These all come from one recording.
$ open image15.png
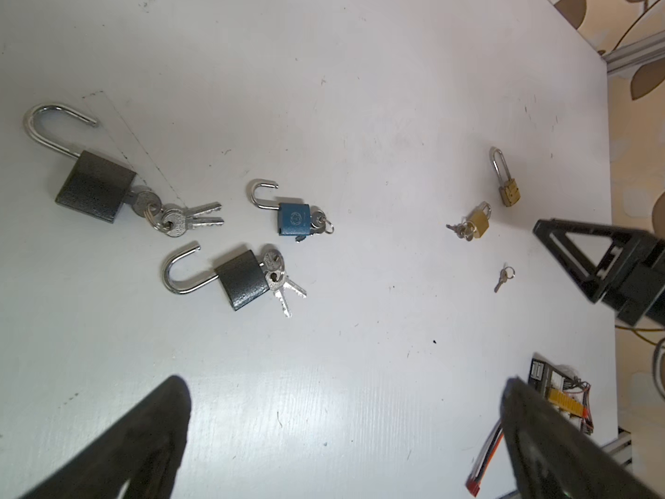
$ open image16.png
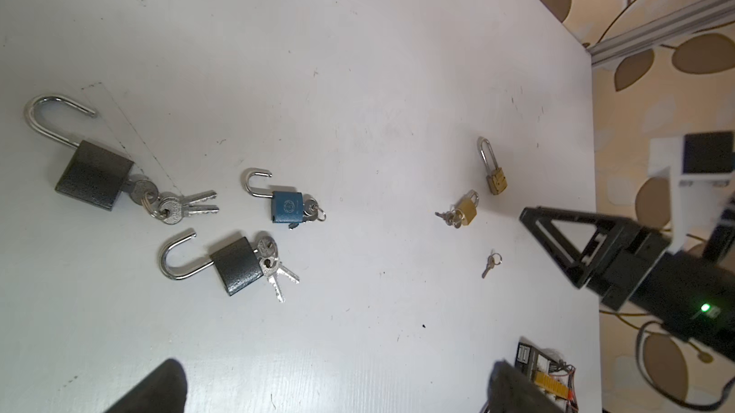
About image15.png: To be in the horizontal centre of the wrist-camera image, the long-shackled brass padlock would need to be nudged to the left.
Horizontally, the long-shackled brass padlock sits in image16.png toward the right.
